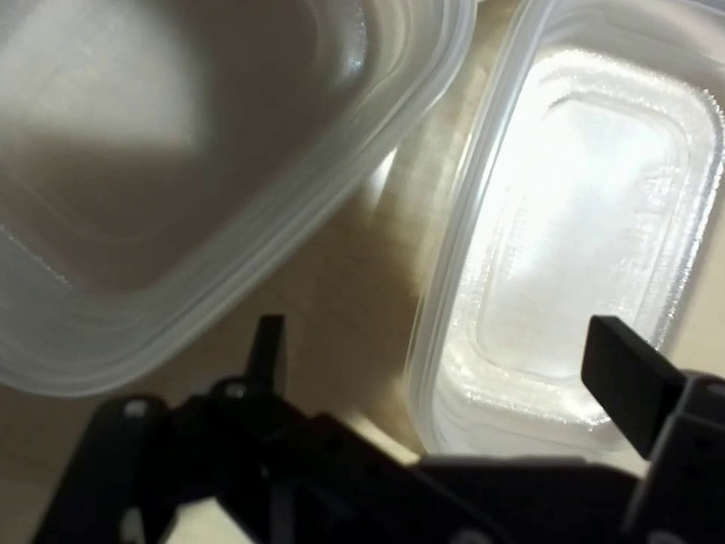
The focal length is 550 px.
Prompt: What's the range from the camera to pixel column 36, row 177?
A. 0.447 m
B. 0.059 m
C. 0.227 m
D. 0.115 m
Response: C

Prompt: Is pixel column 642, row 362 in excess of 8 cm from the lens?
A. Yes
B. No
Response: A

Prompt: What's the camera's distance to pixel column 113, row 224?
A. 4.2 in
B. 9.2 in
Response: B

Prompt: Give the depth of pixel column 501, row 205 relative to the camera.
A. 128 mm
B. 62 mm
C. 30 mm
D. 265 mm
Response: D

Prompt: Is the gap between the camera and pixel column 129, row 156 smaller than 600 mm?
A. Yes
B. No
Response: A

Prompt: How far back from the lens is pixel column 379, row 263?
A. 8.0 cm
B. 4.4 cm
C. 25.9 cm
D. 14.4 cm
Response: C

